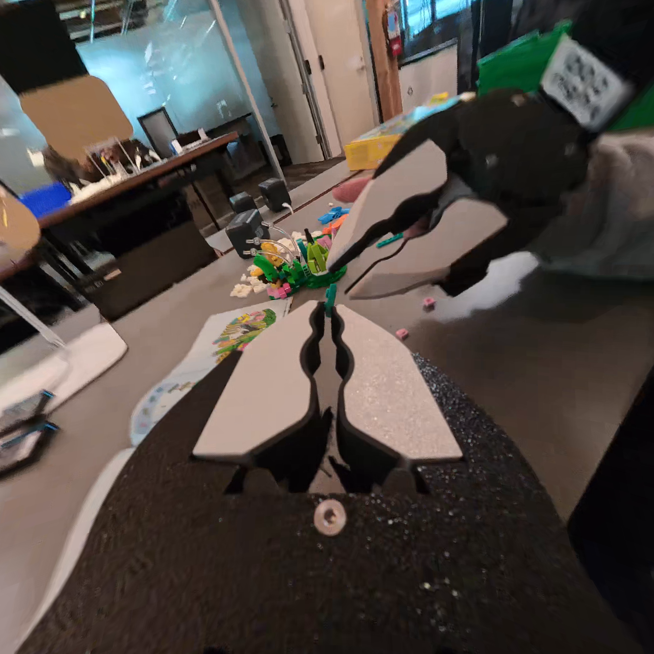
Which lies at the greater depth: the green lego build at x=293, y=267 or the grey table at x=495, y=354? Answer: the green lego build
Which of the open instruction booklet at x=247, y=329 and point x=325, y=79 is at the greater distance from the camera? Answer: point x=325, y=79
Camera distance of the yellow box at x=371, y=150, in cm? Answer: 64 centimeters
